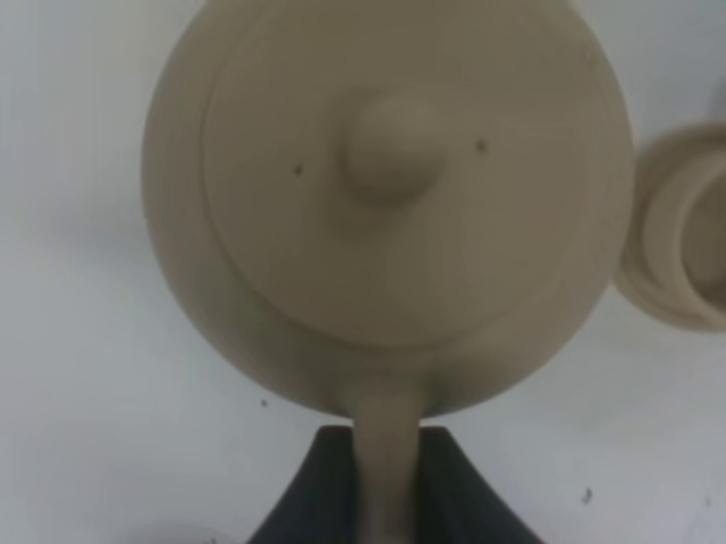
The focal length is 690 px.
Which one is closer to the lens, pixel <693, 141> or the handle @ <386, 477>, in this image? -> The handle @ <386, 477>.
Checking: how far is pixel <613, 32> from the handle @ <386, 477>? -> 7.5 in.
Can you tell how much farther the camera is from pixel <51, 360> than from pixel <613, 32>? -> 2.1 in.
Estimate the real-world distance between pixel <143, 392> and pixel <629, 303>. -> 7.7 in.
